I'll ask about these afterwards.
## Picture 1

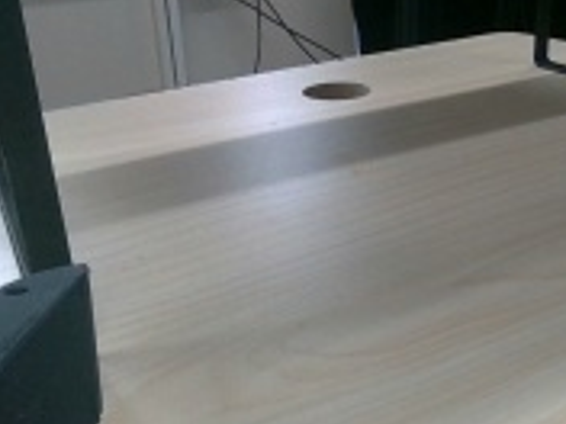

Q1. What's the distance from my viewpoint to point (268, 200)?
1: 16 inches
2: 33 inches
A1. 1

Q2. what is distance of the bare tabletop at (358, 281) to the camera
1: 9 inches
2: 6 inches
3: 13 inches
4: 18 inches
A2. 3

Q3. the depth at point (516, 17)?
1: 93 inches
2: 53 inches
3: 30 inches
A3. 2

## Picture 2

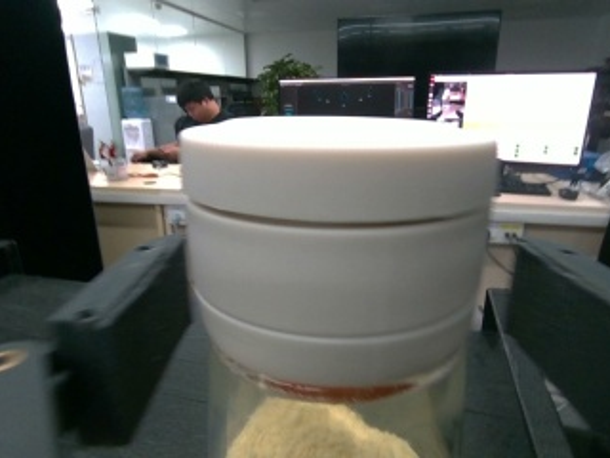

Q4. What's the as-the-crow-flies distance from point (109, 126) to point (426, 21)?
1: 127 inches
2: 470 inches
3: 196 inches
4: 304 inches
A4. 1

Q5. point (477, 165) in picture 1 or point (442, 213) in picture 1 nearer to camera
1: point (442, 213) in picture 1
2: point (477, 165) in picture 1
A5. 1

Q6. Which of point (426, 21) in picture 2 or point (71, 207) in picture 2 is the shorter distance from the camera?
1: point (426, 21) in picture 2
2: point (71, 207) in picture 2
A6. 2

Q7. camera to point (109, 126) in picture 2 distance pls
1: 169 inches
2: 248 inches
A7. 1

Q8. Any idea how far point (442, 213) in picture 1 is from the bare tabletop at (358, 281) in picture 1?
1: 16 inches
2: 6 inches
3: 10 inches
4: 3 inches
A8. 4

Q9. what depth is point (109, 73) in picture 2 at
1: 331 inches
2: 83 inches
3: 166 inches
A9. 3

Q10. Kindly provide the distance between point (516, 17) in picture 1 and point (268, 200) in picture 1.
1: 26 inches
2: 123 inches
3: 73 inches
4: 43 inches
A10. 4

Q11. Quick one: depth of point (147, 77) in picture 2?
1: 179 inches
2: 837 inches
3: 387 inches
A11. 1

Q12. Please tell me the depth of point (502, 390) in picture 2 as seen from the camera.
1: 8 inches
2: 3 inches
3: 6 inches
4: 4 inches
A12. 1

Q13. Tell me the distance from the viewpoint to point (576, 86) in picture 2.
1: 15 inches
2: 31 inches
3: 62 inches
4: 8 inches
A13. 3

